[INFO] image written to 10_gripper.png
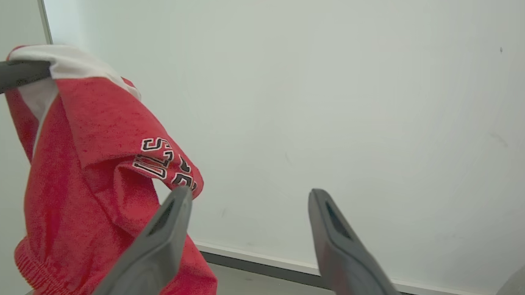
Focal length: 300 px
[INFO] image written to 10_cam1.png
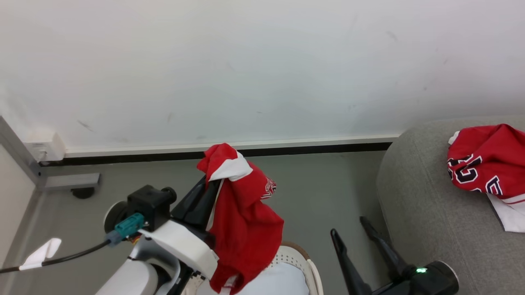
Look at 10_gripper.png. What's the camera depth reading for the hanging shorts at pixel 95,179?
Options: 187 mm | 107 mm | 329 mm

187 mm

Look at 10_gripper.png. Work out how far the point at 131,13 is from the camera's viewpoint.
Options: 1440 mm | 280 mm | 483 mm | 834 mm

834 mm

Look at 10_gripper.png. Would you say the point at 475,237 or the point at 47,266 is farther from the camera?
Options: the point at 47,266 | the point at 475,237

the point at 475,237

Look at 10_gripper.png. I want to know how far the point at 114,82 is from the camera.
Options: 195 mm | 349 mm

195 mm

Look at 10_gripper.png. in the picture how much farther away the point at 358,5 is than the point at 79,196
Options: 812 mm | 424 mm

424 mm

